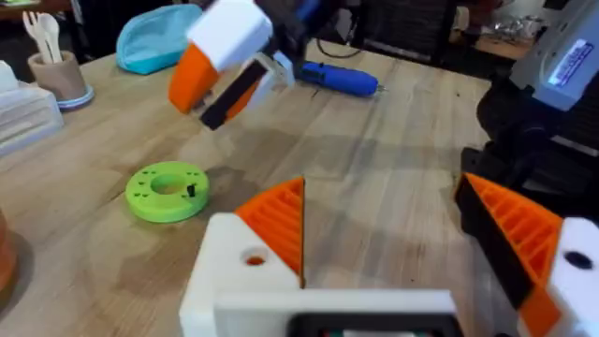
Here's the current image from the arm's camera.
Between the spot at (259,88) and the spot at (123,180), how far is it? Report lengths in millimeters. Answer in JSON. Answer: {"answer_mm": 202}
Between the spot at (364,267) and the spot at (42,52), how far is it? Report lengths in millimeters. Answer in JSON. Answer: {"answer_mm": 538}
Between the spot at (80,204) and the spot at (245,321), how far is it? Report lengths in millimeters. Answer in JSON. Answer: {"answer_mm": 354}
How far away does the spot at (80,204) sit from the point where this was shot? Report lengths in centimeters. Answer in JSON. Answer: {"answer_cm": 37.2}
